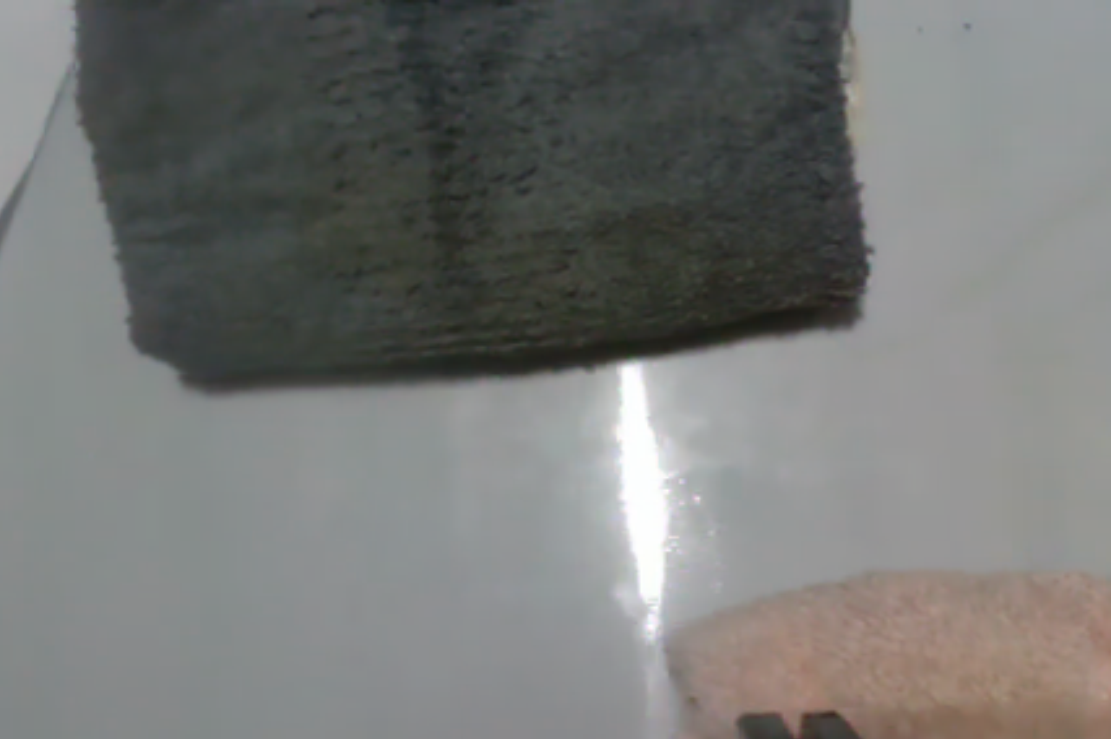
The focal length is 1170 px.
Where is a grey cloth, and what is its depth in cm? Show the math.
Position in the image: (461, 186)
Edges: (102, 191), (857, 191)
Apparent size = 857 - 102 = 755 px
Physical size: about 18.6 cm
Depth = focal length * physical size / apparent size = 1170 * 18.6 / 755 = 28.8 cm
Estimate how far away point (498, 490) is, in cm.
32.5
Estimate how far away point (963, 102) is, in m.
0.329
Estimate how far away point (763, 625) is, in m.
0.287
